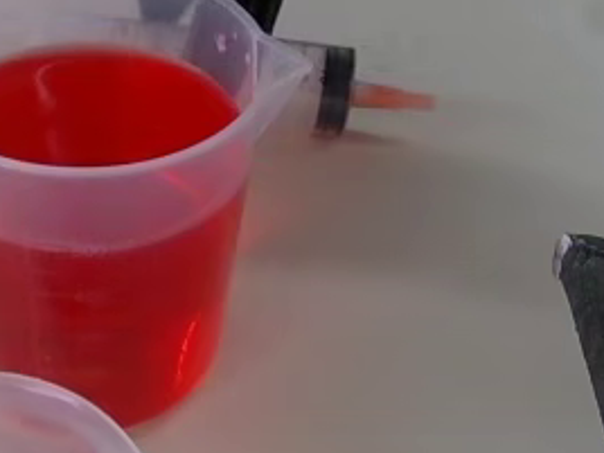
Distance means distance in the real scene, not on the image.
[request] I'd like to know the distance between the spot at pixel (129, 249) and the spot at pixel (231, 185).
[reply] Roughly 3.0 cm.
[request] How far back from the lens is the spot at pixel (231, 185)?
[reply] The depth is 22.3 cm.
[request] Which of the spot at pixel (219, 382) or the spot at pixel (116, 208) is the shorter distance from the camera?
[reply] The spot at pixel (116, 208) is nearer.
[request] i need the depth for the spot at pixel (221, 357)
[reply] Roughly 27.9 cm.
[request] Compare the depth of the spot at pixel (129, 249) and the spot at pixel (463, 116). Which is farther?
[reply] the spot at pixel (463, 116)
